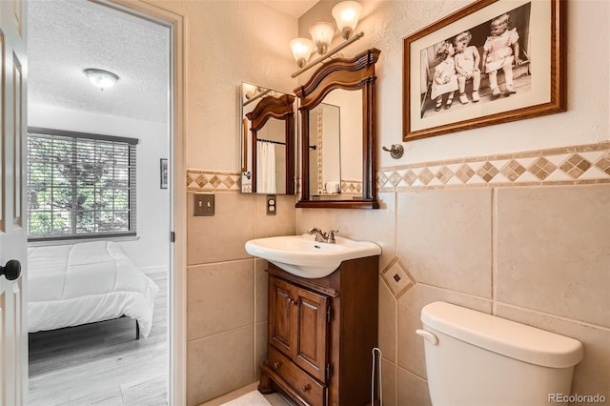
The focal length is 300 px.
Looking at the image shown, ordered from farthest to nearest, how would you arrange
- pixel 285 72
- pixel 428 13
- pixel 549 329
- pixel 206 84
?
pixel 285 72
pixel 206 84
pixel 428 13
pixel 549 329

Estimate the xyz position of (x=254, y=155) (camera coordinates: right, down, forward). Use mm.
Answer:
(-318, -294, 1854)

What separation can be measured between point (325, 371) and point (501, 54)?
4.86ft

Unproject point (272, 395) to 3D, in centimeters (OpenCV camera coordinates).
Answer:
(-19, 111, 171)

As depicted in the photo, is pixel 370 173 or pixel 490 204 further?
pixel 370 173

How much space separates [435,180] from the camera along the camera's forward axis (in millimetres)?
1282

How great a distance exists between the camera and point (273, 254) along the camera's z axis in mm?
1368

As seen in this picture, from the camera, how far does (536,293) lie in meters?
1.01

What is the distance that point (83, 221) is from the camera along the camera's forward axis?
4.14m

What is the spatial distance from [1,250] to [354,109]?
1522mm

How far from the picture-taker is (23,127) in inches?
42.8

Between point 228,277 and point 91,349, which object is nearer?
point 228,277

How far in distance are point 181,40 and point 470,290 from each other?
6.02ft

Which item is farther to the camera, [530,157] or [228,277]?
[228,277]

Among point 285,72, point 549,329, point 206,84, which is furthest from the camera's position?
point 285,72

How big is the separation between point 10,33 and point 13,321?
912 mm

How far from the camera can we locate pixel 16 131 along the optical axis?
3.35 ft

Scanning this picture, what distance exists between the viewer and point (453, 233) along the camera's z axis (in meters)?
1.22

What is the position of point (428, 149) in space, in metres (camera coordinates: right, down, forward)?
(0.55, -0.24, 1.32)

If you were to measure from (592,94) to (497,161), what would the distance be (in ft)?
1.01

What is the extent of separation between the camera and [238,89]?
5.91ft

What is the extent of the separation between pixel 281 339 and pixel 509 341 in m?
1.13

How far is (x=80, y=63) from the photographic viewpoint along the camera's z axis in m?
2.66
